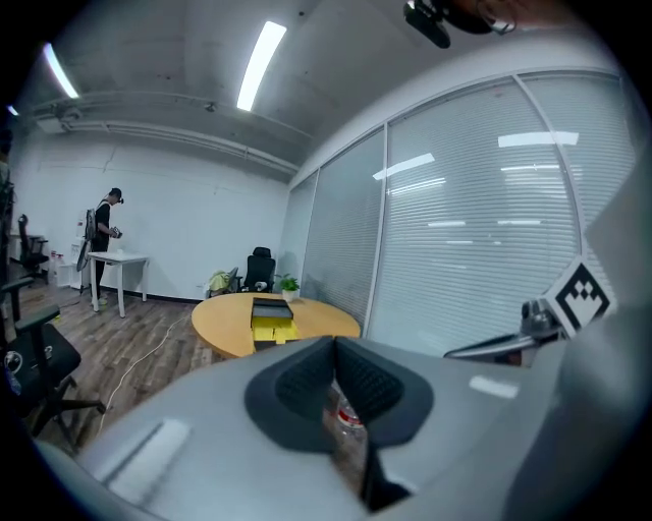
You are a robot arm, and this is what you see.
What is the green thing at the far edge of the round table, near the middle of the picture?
It is a small potted plant.
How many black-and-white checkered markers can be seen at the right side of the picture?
There is one black-and-white checkered marker.
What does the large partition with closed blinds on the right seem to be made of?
Glass panels in frames
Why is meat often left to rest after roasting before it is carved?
Resting helps the meat hold on to its juices, so less runs out when it is cut.
What's the spatial distance between the round wooden table at x=220, y=324 and the open box at x=272, y=315, in centimetres?
25
